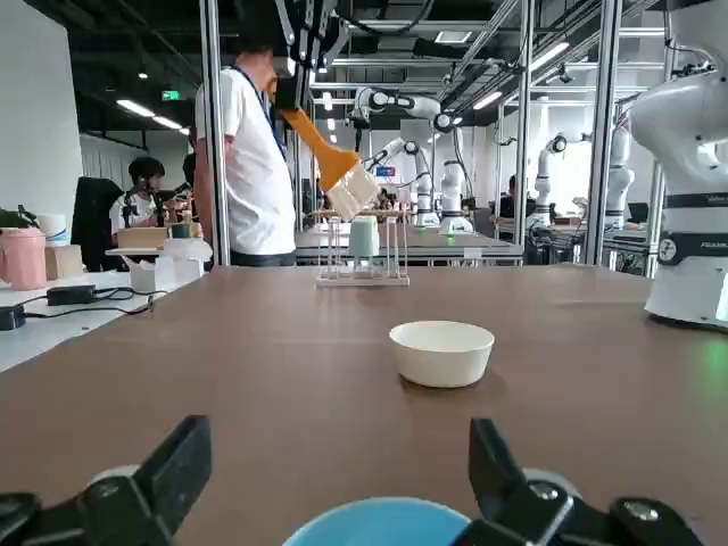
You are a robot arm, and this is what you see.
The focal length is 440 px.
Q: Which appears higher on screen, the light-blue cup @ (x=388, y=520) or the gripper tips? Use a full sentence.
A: The gripper tips are higher in the frame.
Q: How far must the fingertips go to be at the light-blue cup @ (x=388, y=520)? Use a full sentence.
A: The light-blue cup @ (x=388, y=520) lies roughly 4.1 cm from the fingertips.
